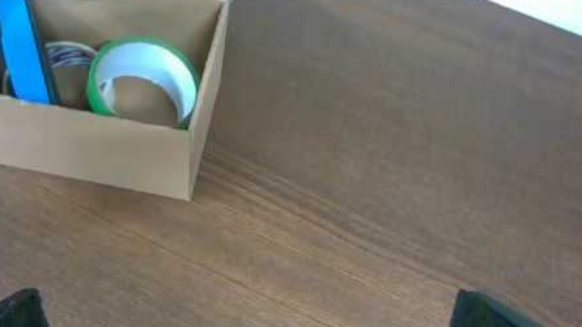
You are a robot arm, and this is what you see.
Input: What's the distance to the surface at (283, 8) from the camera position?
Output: 499 millimetres
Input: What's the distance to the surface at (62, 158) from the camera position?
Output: 310 millimetres
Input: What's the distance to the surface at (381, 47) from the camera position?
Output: 502 millimetres
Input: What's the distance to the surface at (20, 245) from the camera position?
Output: 301 millimetres
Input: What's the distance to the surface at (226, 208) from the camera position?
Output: 356 millimetres
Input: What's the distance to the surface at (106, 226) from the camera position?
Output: 324 millimetres
